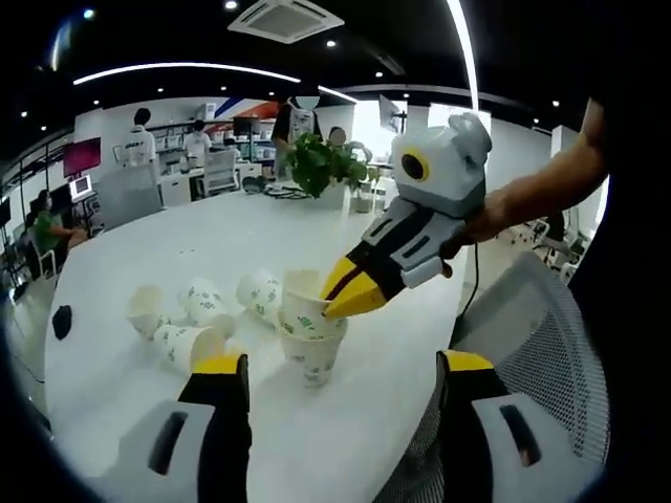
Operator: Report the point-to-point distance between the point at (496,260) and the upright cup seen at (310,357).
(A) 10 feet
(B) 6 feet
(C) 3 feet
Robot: A
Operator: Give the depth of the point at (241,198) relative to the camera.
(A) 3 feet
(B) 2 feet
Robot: A
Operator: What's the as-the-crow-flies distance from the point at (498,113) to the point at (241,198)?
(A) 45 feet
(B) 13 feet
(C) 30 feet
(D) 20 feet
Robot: D
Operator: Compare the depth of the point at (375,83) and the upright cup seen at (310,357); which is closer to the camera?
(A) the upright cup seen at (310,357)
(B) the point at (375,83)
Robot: A
